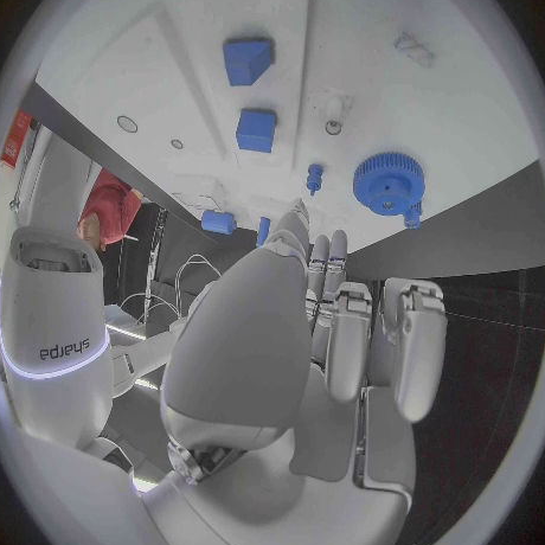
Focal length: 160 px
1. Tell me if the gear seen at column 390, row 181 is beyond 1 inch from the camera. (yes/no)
Yes
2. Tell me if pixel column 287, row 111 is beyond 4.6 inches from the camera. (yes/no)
No
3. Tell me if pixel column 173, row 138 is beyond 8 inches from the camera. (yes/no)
No
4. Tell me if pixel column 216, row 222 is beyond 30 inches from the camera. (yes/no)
No
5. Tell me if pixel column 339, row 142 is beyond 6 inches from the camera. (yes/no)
No
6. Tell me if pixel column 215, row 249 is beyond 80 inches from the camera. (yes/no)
No
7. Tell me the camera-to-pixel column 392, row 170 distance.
Roughly 3.3 inches
